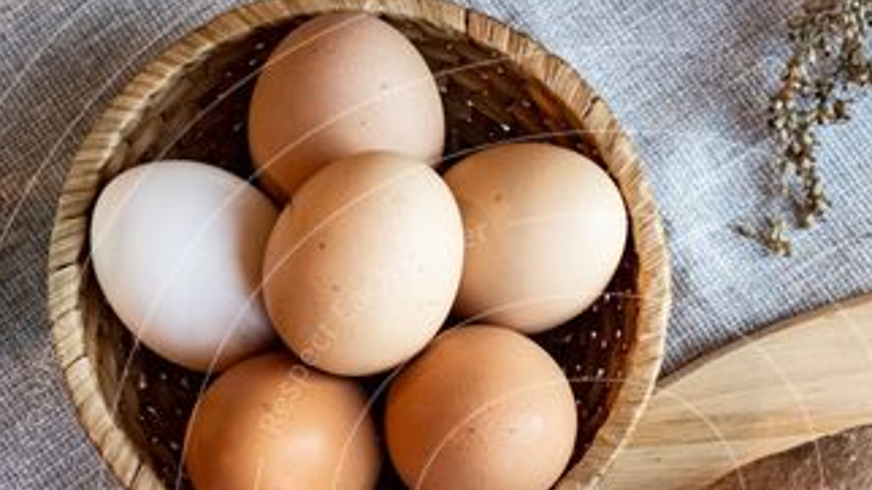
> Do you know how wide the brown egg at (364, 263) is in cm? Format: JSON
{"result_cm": 4.5}
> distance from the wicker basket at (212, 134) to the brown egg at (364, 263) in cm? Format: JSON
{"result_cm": 9.2}
